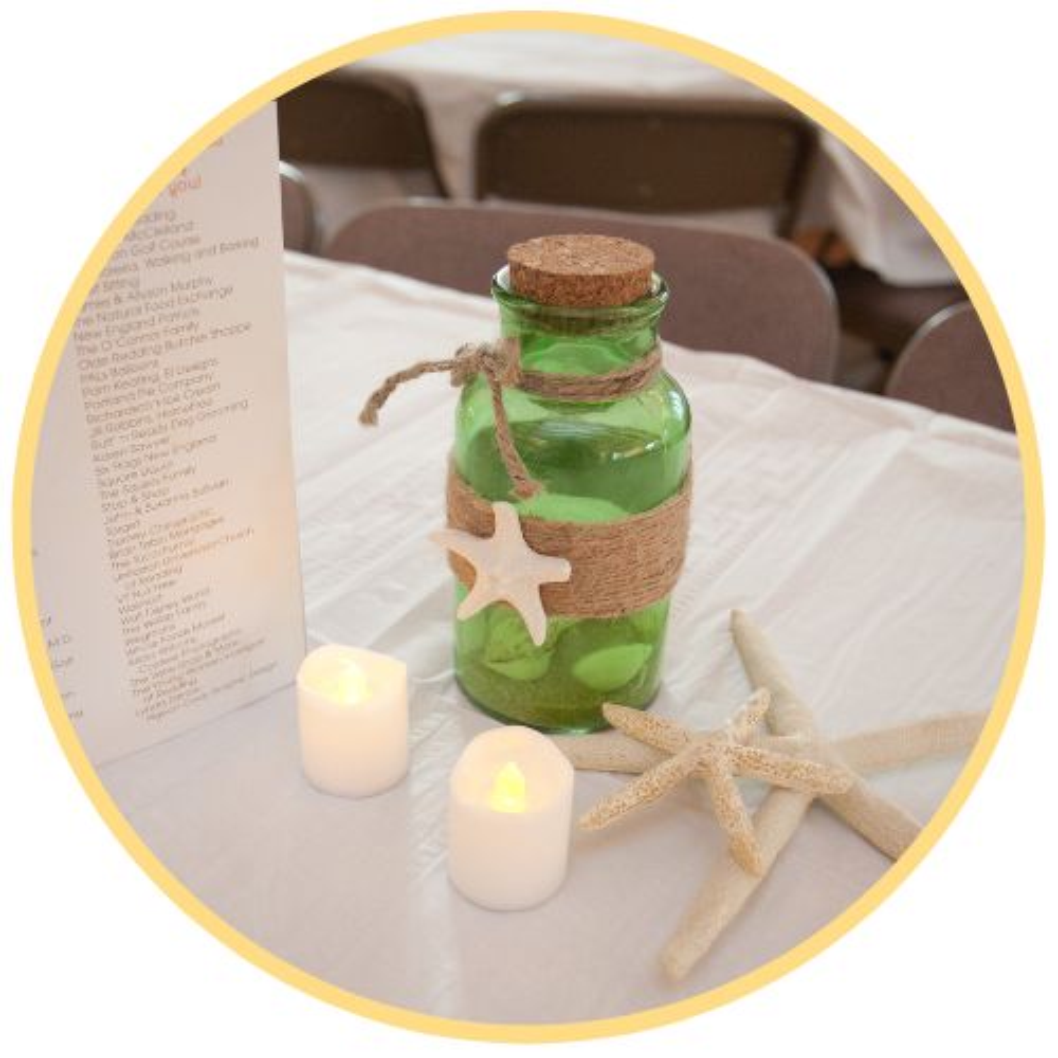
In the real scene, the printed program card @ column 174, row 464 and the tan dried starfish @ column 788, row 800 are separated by 21.4 centimeters, point to point.
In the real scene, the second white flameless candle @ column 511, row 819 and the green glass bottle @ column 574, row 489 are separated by 10.8 centimeters, point to point.
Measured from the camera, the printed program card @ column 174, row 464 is 51.7 centimeters away.
